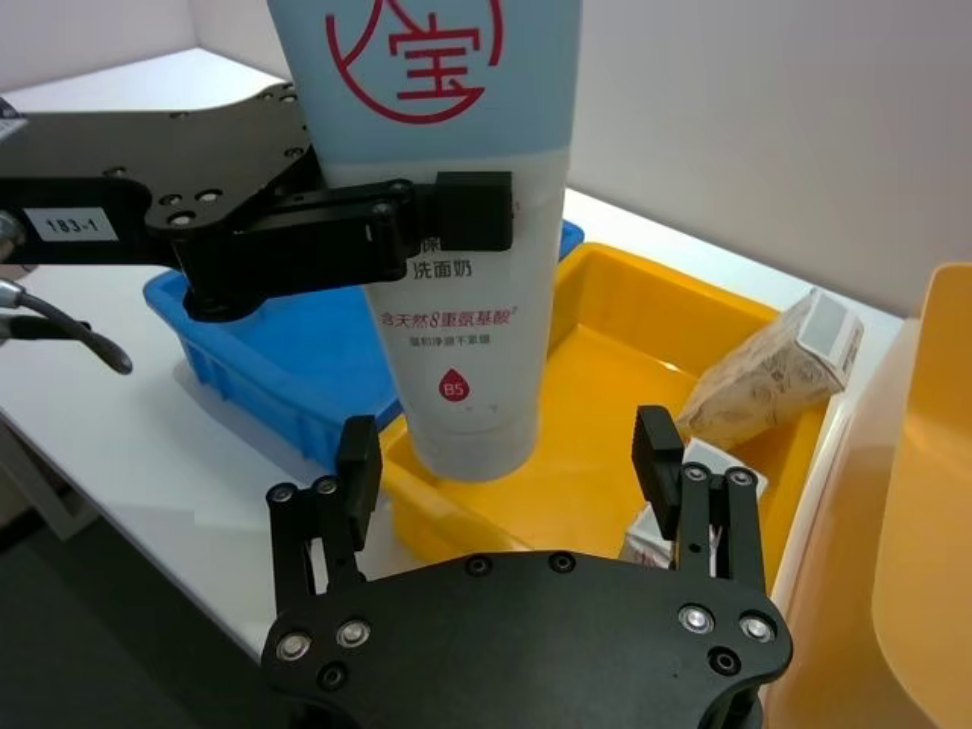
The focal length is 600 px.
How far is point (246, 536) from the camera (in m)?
0.316
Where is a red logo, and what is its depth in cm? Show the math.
Location: (436, 53)
Edges: (334, 62), (498, 62)
Span in the image = 498 − 334 = 164 px
Actual span ≈ 3.2 cm
Depth = focal length × actual span / span in the image = 600 × 3.2 / 164 = 11.7 cm
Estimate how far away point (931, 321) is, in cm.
36.1
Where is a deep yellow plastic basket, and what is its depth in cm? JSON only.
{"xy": [640, 327], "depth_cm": 41.2}
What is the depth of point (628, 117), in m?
0.515
